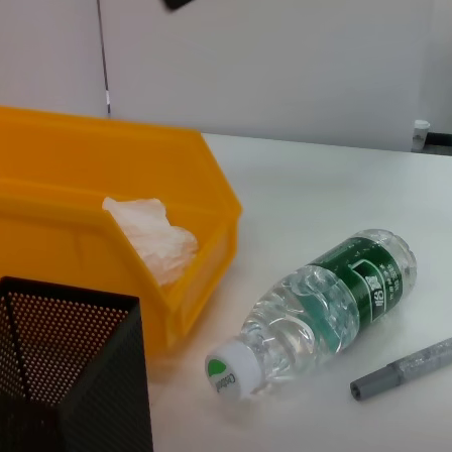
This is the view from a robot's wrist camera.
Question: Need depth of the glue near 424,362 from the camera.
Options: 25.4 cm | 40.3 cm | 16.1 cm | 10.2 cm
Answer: 40.3 cm

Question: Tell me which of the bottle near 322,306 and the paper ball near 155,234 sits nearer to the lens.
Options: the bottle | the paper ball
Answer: the bottle

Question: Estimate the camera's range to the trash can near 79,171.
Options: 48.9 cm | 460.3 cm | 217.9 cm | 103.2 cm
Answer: 48.9 cm

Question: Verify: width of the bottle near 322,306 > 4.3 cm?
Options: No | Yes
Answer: Yes

